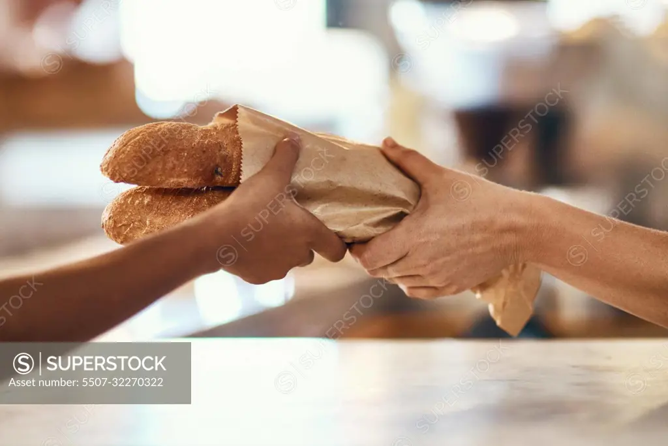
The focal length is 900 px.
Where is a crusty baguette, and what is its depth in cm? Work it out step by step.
Position in the image: (176, 157)
Opposite edges: (103, 159), (241, 154)
Apparent size = sqrt((241 - 103)**2 + (159 - 154)**2) = 138 px
Physical size ~ 12.7 cm
Depth = focal length * physical size / apparent size = 900 * 12.7 / 138 = 82.8 cm
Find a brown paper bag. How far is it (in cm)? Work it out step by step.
Position in the image: (364, 198)
Opposite edges: (227, 110), (532, 305)
Apparent size = sqrt((532 - 227)**2 + (305 - 110)**2) = 362 px
Physical size ~ 36.1 cm
Depth = focal length * physical size / apparent size = 900 * 36.1 / 362 = 89.8 cm
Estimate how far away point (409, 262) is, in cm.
94.7
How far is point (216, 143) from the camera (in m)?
0.843
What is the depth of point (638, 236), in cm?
95.5
